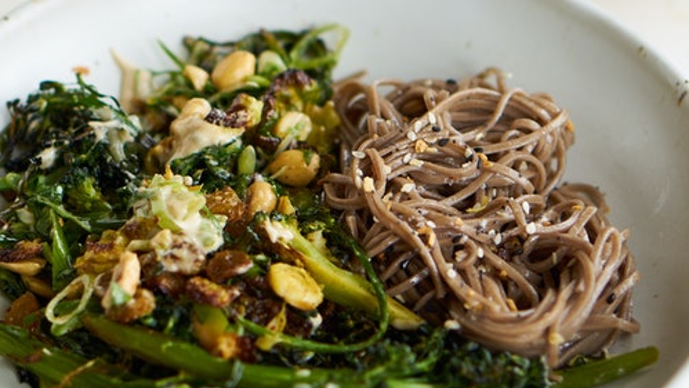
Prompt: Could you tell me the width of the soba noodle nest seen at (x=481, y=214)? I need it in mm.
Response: I'd estimate 83 mm.

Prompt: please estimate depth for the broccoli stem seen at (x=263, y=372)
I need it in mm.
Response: The broccoli stem seen at (x=263, y=372) sits about 596 mm away.

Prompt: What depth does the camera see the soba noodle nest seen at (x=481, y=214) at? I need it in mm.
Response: Its depth is about 658 mm.

